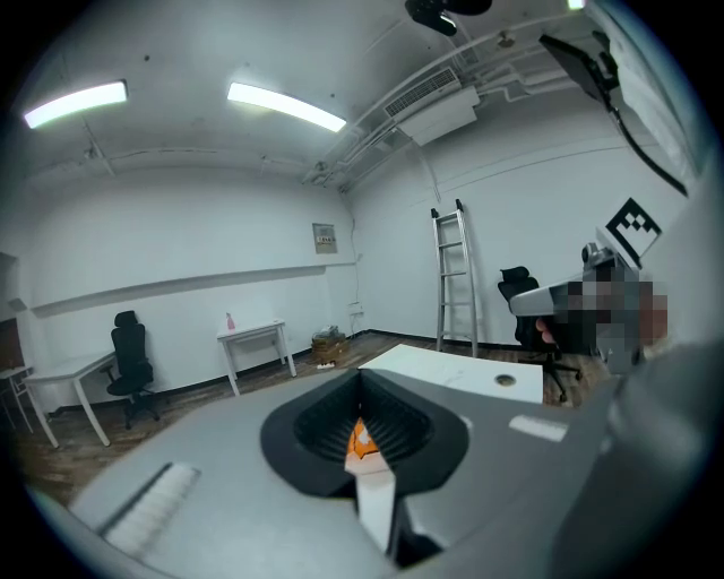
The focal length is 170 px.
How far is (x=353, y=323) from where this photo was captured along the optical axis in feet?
9.34

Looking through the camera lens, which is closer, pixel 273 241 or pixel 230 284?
pixel 230 284

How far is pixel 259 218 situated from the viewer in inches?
76.29

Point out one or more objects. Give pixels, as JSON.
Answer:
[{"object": "tissue box", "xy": [359, 438]}]

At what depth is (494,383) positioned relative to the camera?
1.135 ft

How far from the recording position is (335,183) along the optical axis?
263.3 centimetres

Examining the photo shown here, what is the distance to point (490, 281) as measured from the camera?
1.56 metres

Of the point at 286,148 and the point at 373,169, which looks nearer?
the point at 286,148

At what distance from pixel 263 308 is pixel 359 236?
1.85 meters

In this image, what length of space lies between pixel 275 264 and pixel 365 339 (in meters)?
1.76

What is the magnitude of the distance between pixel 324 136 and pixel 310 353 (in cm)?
298.0

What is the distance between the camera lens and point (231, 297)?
69.37 inches

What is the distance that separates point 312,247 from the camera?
7.995ft

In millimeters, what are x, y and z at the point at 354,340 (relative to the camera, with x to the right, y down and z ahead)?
(-49, 867, 2668)

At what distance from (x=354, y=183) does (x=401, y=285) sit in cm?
188.8

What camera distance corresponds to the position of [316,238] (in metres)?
2.47

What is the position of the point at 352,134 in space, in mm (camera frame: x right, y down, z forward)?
(-64, -1880, 1675)
